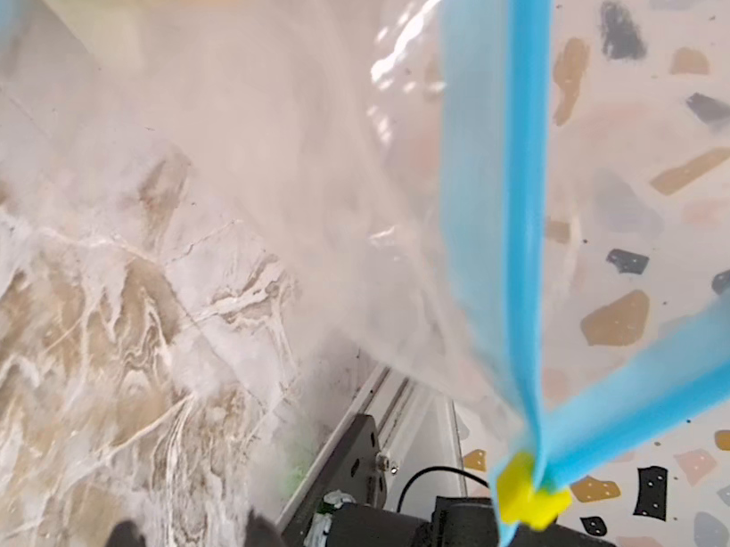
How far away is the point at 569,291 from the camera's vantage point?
2.018ft

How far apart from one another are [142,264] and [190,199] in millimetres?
46

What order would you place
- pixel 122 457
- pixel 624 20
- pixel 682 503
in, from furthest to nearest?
pixel 682 503
pixel 624 20
pixel 122 457

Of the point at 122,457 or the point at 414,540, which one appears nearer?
the point at 122,457

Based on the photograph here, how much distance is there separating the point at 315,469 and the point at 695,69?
1.306 feet

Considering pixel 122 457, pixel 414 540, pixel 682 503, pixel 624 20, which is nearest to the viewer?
pixel 122 457

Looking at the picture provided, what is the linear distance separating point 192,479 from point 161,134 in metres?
0.154

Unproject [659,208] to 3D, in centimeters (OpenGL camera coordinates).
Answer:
(22.4, 5.4, -56.7)

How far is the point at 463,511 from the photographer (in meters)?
0.351

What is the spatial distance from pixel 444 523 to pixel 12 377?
24.3 centimetres

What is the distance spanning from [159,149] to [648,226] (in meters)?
0.443

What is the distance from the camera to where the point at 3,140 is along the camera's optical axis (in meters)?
0.184

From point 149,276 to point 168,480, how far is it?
3.43 inches

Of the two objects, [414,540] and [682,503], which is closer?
[414,540]

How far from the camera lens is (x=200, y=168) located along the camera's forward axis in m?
0.292

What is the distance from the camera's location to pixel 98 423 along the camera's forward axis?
0.750ft

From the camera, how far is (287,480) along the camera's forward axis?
0.369 m

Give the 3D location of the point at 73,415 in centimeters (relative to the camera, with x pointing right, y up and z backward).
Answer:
(-11.1, -5.2, -21.6)

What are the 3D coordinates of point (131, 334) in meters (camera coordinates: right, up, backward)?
(-0.100, -0.025, -0.245)

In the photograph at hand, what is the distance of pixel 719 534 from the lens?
653 millimetres

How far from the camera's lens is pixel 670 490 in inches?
25.84

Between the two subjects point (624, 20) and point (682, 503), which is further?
point (682, 503)

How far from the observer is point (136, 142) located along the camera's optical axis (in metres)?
0.248
